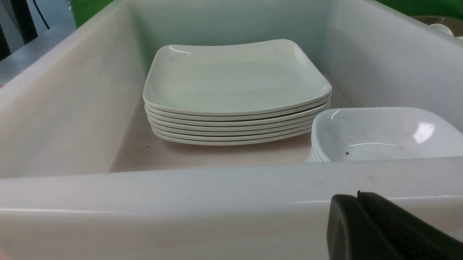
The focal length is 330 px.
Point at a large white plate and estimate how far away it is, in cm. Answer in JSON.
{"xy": [259, 78], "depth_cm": 47.8}
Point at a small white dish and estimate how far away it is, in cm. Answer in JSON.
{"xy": [377, 133], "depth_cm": 30.2}
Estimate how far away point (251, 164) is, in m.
0.381
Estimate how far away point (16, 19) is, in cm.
79.1
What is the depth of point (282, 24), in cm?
56.7
